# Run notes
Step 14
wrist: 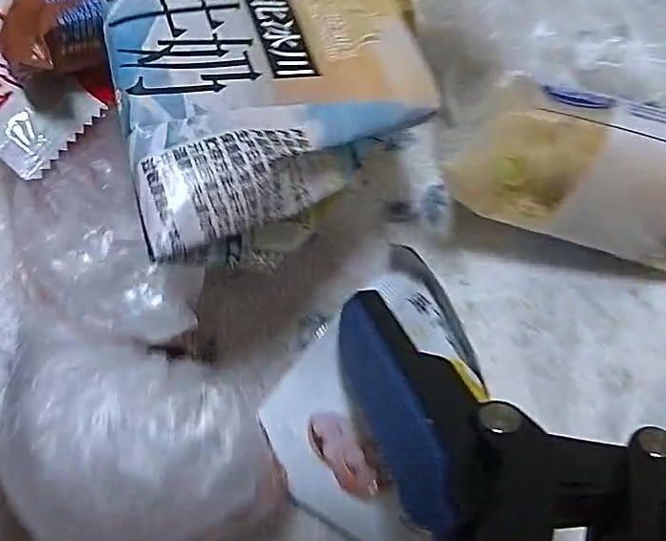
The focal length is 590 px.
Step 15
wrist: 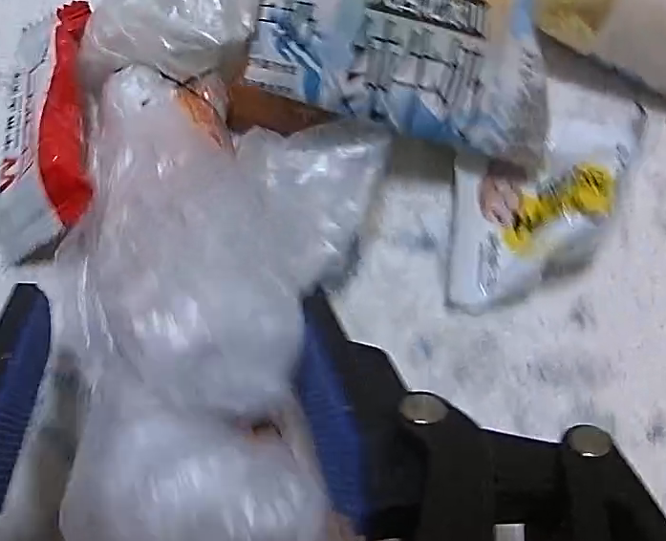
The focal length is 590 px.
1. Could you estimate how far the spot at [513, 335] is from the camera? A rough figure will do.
14 cm
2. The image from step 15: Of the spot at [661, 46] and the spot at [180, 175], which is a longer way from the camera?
the spot at [661, 46]
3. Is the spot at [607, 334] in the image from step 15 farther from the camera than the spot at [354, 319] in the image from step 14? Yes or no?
yes
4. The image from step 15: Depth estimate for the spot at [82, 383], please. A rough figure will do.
13 cm
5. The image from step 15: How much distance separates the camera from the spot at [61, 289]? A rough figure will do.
14 cm
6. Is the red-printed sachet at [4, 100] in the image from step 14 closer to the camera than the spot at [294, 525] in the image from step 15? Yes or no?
no
